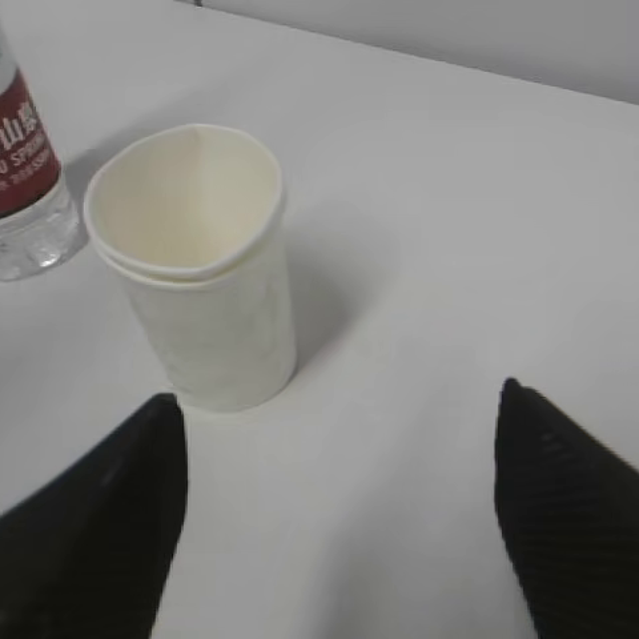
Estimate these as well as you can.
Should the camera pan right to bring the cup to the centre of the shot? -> no
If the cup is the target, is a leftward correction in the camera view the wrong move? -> no
